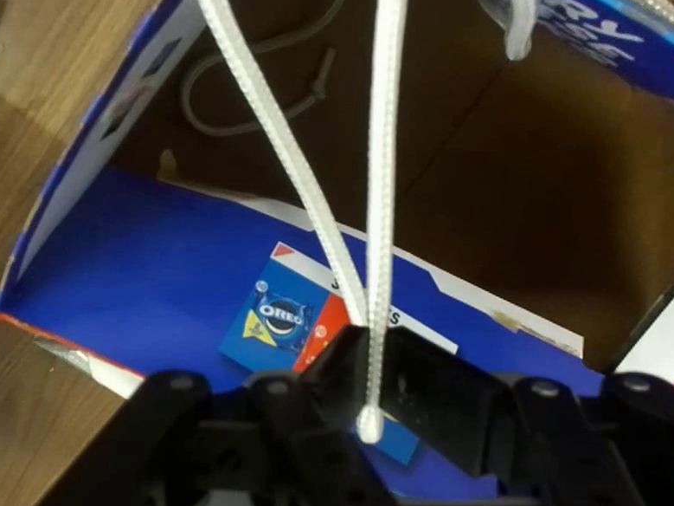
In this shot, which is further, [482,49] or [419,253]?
[419,253]

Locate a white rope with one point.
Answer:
(383, 156)

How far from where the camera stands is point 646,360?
0.272m

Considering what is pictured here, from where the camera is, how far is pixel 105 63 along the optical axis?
37.7 centimetres

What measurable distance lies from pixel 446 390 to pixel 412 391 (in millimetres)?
17

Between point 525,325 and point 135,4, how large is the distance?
276 mm

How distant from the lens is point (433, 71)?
15.18 inches

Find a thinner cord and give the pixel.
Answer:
[230, 129]

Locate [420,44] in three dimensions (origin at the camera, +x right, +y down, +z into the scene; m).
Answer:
(0.046, -0.120, 0.378)

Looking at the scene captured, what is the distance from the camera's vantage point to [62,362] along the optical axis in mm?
481

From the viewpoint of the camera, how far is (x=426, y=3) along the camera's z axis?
0.368 meters

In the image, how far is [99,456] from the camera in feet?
0.316

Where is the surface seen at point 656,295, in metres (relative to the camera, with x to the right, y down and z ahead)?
(0.134, 0.018, 0.289)

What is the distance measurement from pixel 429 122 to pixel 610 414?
29.6cm

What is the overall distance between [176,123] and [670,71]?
28.4cm

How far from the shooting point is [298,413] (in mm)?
115

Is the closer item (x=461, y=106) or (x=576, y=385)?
(x=576, y=385)

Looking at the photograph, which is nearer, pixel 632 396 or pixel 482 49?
pixel 632 396

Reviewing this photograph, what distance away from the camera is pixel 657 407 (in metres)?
0.124
